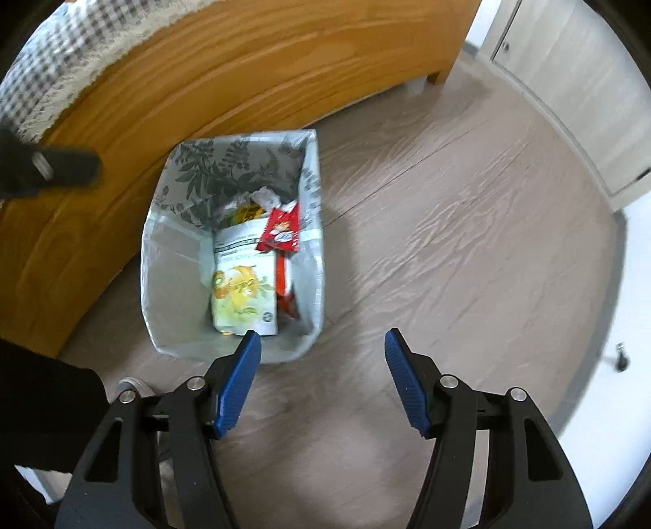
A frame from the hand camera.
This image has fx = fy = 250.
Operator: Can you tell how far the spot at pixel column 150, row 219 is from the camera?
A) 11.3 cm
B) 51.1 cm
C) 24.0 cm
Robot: C
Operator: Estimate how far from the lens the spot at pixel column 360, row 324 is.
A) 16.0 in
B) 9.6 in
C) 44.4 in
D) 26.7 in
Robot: A
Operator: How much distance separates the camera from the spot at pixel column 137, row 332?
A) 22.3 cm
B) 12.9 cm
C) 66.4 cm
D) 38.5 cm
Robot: D
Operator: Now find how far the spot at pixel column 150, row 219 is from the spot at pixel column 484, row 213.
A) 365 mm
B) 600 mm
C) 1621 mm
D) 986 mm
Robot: B
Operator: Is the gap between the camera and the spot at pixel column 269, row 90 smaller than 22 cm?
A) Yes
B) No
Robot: B
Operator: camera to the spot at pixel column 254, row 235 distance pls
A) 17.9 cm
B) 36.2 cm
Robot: B
